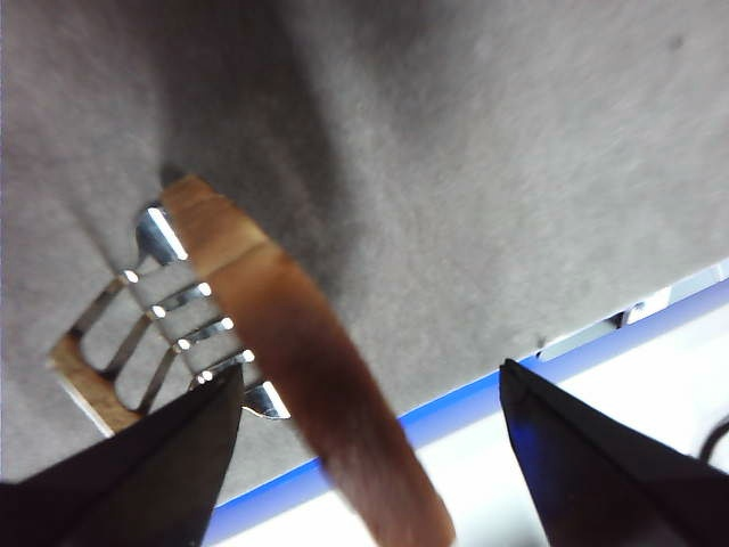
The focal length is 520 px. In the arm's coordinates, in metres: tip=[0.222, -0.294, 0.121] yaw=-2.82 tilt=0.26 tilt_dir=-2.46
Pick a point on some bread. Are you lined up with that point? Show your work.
Bread: pixel (308, 343)
Going straight down, the gripper lands at: (372, 378)
Offset right in the image ≈ -0.019 m
Offset up in the image ≈ 0.020 m
Image right, in the arm's axes = (cos(yaw), sin(yaw)) = (cos(-2.82), sin(-2.82)) = (-0.949, -0.316)
Image up, in the arm's axes = (-sin(yaw), cos(yaw)) = (0.316, -0.949)
Move = offset right × image right + offset up × image up = -0.019 × (-0.949, -0.316) + 0.020 × (0.316, -0.949) = (0.024, -0.013) m
Target = tip + move = (0.222, -0.294) + (0.024, -0.013) = (0.246, -0.307) m
Length of the move = √(0.024² + (-0.013)²) = 0.027 m
Lined up (within 0.02 m)? 0.027 ≥ 0.02, so no
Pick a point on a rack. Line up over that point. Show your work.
Rack: pixel (137, 343)
Going straight down, the gripper lands at: (372, 378)
Offset right in the image ≈ -0.077 m
Offset up in the image ≈ -0.027 m (measured in the arm's xy plane; from this camera angle, the point appears above the landing spot)
Image right, in the arm's axes = (cos(yaw), sin(yaw)) = (cos(-2.82), sin(-2.82)) = (-0.949, -0.316)
Image up, in the arm's axes = (-sin(yaw), cos(yaw)) = (0.316, -0.949)
Move = offset right × image right + offset up × image up = -0.077 × (-0.949, -0.316) + (-0.027) × (0.316, -0.949) = (0.065, 0.050) m
Target = tip + move = (0.222, -0.294) + (0.065, 0.050) = (0.287, -0.244) m
Length of the move = √(0.065² + 0.050²) = 0.082 m
Already lined up (within 0.02 m)? 0.082 ≥ 0.02, so no
